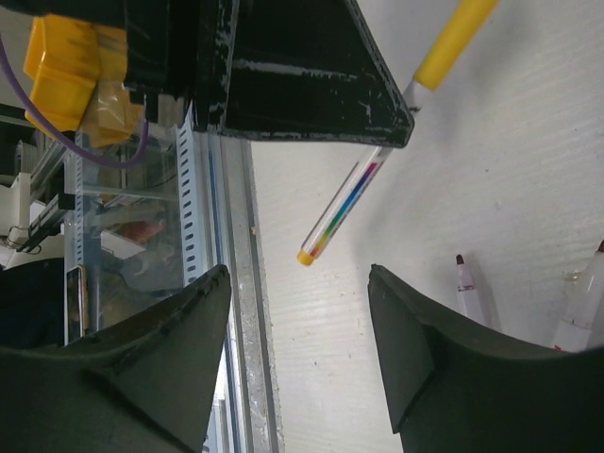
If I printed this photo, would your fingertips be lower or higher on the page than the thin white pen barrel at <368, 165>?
lower
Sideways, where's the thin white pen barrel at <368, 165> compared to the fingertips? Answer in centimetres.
3.0 cm to the right
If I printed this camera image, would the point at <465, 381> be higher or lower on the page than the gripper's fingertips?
lower
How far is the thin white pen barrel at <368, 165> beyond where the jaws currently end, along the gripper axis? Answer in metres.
0.044 m
